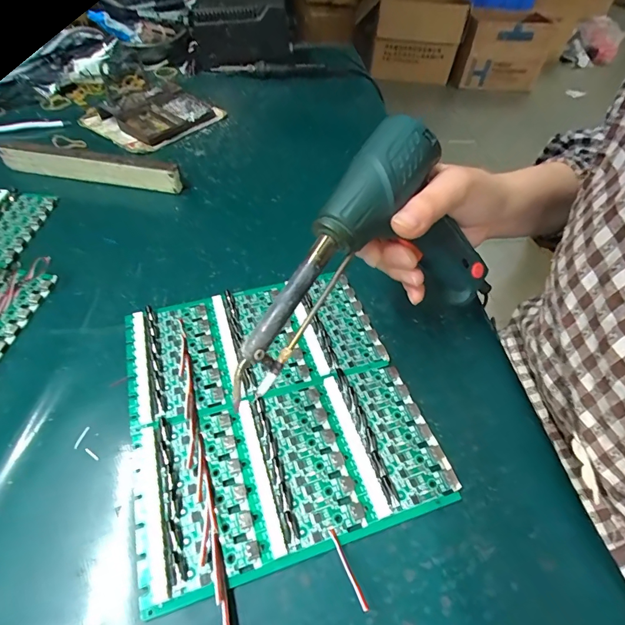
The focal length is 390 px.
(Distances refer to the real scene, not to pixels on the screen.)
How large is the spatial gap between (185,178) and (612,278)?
0.418 meters

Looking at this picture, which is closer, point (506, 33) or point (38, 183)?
point (38, 183)

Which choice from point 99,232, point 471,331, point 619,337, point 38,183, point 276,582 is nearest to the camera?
point 619,337

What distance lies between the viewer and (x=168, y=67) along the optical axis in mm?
637

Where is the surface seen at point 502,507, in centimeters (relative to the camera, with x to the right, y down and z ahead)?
(11.7, 12.0, 24.1)

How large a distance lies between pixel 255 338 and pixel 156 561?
0.132 metres

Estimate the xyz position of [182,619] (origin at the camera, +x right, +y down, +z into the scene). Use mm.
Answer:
(-67, 159, 203)

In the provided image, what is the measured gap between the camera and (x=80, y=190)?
0.443m

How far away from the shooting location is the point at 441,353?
30.8 centimetres

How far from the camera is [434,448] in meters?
0.260

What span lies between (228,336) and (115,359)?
87mm

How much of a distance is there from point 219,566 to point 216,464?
5.7 centimetres

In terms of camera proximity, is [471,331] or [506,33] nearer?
[471,331]

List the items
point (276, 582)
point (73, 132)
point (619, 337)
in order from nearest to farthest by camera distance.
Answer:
point (619, 337)
point (276, 582)
point (73, 132)

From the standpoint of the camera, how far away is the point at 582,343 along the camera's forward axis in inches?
8.51

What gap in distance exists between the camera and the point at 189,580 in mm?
210

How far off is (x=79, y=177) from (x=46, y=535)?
37.1 centimetres

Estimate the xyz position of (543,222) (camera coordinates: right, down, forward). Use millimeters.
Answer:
(191, -74, 323)

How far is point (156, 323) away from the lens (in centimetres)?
31.6

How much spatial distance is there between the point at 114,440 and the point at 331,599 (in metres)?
0.165

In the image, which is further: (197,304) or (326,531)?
(197,304)

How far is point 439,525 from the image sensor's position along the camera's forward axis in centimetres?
23.4

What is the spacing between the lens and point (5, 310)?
31.8cm
